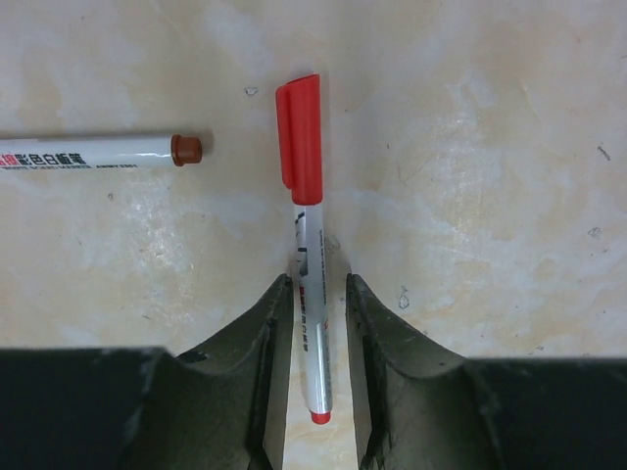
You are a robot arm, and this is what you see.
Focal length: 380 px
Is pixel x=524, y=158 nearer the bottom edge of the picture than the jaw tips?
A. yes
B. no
B.

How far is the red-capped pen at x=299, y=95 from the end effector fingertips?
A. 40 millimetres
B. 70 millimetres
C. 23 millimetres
B.

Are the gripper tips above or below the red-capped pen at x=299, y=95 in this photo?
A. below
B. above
A.

